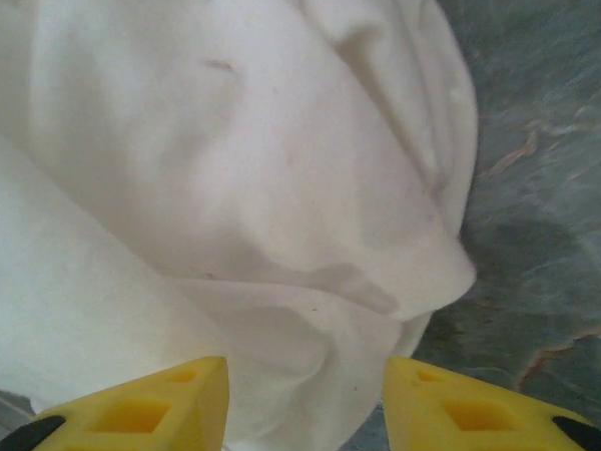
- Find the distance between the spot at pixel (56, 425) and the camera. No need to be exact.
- ~0.06 metres
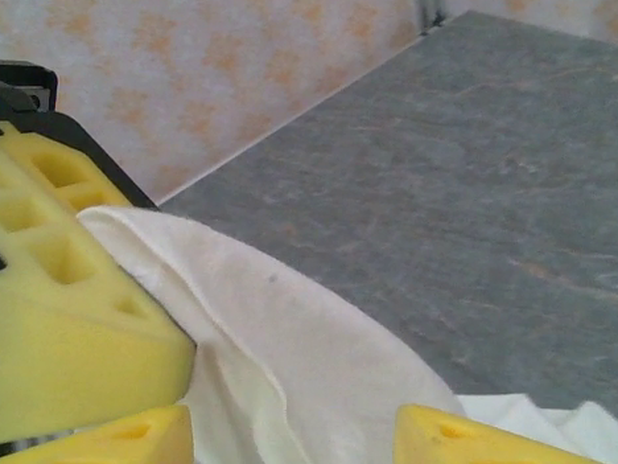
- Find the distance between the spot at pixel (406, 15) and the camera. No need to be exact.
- ~0.80 metres
